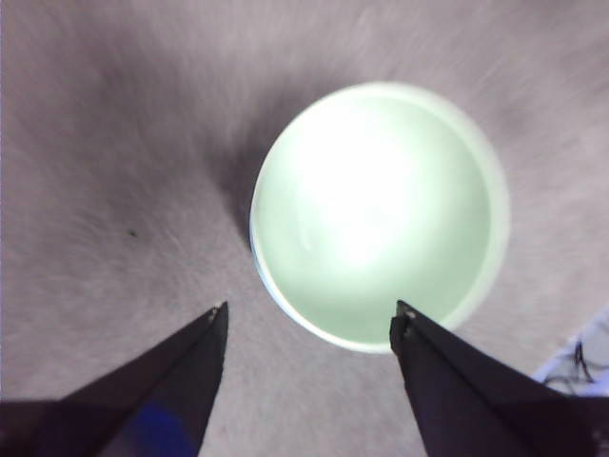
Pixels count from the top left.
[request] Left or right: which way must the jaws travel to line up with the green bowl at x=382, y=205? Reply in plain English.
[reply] Relative to the end effector, the green bowl at x=382, y=205 falls on the right.
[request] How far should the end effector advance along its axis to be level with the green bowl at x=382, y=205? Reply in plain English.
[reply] Depth-wise, along the approach, the green bowl at x=382, y=205 lies in front of the fingers by 0.178 m.
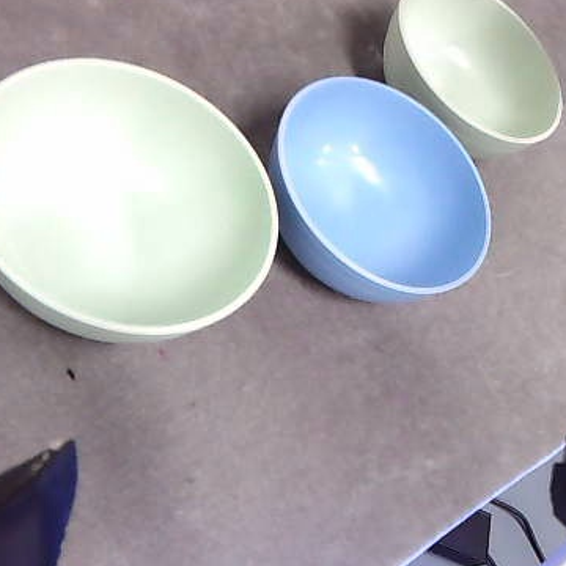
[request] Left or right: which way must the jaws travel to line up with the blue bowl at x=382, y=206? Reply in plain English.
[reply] Relative to the end effector, the blue bowl at x=382, y=206 falls on the right.
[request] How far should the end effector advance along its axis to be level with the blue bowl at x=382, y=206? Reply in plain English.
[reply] Depth-wise, along the approach, the blue bowl at x=382, y=206 lies in front of the fingers by 0.323 m.
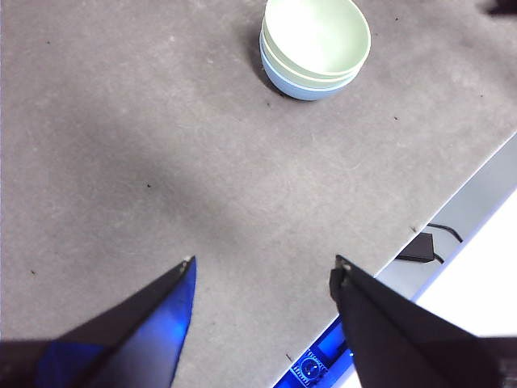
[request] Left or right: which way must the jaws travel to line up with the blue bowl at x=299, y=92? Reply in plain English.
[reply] Relative to the end effector, the blue bowl at x=299, y=92 falls on the right.
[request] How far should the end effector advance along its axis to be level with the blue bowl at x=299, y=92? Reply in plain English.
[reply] Depth-wise, along the approach, the blue bowl at x=299, y=92 lies in front of the fingers by 0.380 m.
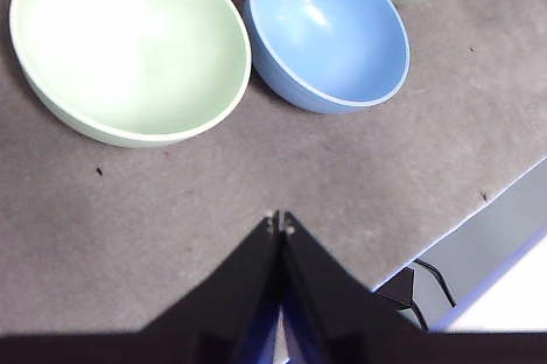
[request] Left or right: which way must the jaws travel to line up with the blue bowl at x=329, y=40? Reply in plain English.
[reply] Relative to the end effector, the blue bowl at x=329, y=40 falls on the right.
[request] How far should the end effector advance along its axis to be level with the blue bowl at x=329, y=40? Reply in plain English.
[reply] Depth-wise, along the approach, the blue bowl at x=329, y=40 lies in front of the fingers by 0.322 m.
